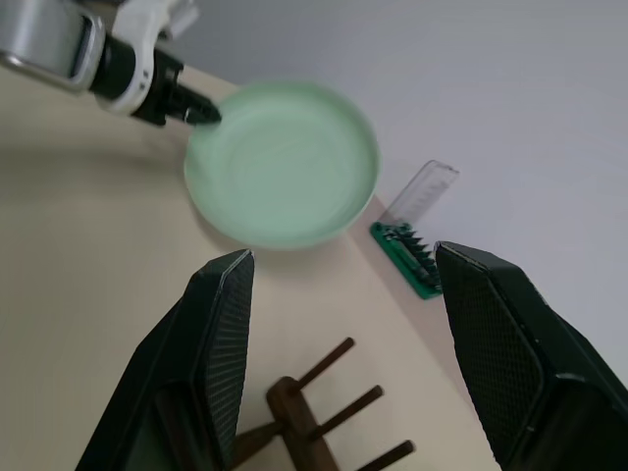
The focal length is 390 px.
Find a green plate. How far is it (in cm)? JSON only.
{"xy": [282, 176], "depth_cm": 41.4}
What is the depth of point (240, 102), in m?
0.426
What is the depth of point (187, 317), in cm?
6.8
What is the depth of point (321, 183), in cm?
40.9
